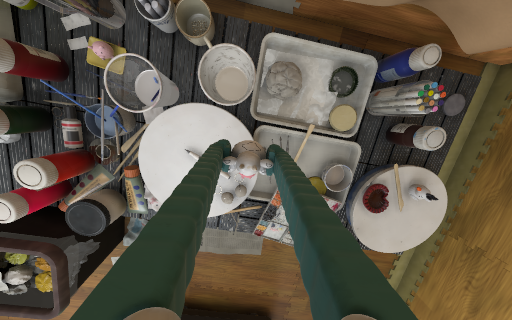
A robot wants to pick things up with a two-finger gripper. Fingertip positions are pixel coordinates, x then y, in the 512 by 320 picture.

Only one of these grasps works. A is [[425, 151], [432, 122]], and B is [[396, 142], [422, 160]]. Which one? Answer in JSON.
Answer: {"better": "A", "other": "slips"}

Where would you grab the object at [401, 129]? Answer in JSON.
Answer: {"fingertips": [[415, 152], [427, 120]]}

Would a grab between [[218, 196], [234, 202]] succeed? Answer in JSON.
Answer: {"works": true}

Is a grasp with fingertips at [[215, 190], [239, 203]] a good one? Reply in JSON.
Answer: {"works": true}

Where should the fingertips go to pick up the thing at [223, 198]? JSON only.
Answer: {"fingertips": [[223, 204], [231, 188]]}

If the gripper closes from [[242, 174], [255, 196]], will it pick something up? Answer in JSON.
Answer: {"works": false, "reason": "slips"}

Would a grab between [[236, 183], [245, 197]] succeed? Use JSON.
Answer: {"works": true}

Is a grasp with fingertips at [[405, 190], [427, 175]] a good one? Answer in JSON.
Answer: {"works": false, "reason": "slips"}

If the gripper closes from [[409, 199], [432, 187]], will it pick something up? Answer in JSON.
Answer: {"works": true}

